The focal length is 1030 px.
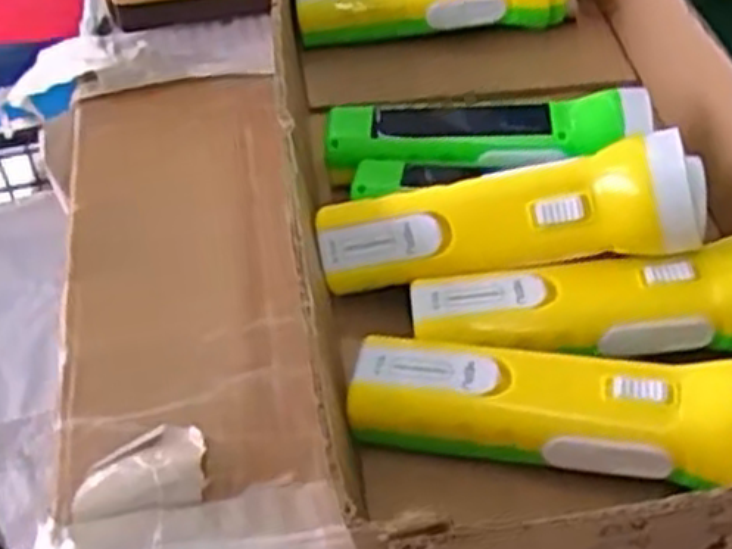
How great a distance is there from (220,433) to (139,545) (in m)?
0.057

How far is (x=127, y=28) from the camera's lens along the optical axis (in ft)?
2.080

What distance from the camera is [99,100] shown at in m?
0.603

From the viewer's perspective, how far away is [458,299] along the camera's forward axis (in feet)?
1.447

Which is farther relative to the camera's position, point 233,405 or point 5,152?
point 5,152

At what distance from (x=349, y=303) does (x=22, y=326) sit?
2.172ft

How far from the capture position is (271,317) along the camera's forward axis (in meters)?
0.483

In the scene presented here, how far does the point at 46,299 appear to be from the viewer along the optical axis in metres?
1.077

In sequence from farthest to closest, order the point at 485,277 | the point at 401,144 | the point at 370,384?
the point at 401,144, the point at 485,277, the point at 370,384

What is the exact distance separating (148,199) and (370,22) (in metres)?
0.168

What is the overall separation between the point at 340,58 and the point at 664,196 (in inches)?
10.15

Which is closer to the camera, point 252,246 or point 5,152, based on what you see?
point 252,246

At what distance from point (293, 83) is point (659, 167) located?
8.79 inches

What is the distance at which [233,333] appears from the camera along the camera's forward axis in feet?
1.572

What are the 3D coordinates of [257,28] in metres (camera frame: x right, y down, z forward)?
(-0.068, -0.154, 0.637)

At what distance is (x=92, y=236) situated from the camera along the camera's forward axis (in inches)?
21.24

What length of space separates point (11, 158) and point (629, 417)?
87.3cm

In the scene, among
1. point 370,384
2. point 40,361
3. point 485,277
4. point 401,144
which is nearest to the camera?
point 370,384

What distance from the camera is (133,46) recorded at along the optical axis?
2.012 feet

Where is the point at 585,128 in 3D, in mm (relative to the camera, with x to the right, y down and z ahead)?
(110, -73, 511)

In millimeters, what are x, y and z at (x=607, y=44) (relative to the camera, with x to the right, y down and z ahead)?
(148, -141, 622)

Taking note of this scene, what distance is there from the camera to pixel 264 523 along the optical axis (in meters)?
0.409

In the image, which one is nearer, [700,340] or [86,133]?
[700,340]
